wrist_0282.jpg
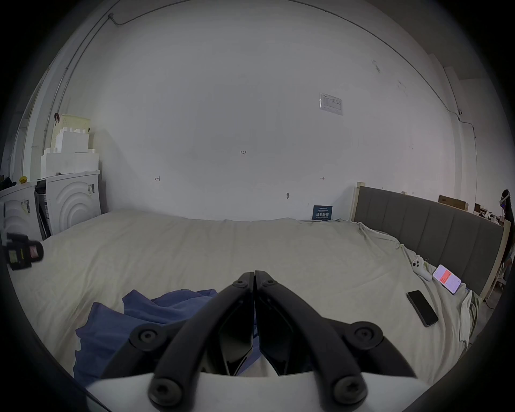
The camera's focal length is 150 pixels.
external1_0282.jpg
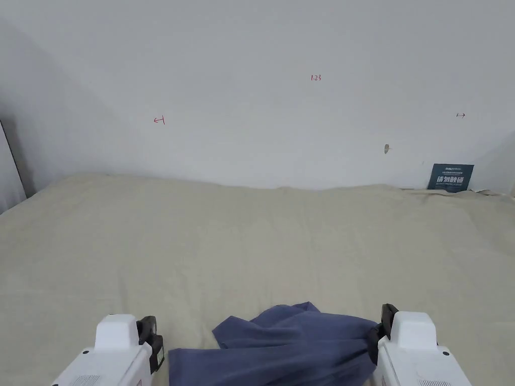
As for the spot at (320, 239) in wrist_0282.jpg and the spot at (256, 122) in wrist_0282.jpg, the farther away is the spot at (256, 122) in wrist_0282.jpg.
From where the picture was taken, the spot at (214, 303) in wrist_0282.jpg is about 6.4 cm away.
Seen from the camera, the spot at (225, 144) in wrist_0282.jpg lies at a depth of 97.2 cm.
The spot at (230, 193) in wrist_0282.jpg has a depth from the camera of 104.7 cm.
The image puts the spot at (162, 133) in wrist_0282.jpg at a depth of 89.6 cm.
